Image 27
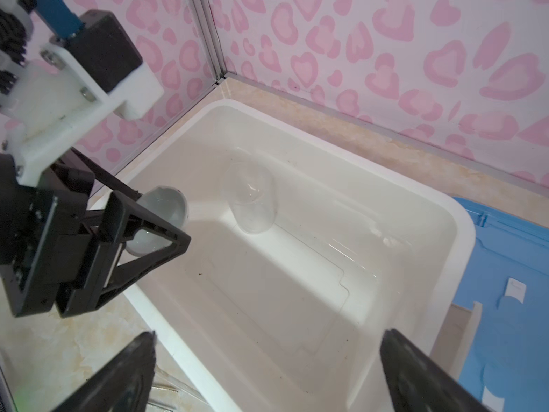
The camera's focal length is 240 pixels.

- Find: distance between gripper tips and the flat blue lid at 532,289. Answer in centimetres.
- 40.9 cm
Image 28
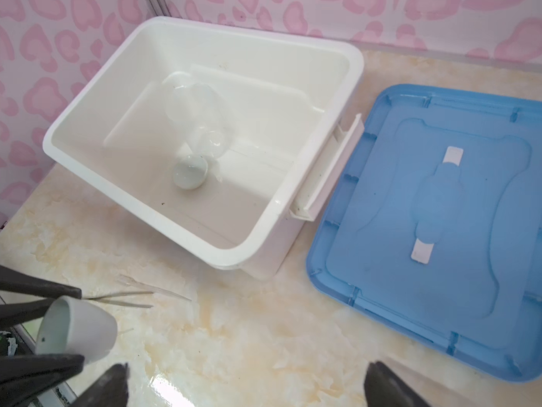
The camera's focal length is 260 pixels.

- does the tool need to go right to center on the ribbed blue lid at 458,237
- yes
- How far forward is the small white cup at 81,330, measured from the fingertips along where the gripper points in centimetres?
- 5.9 cm
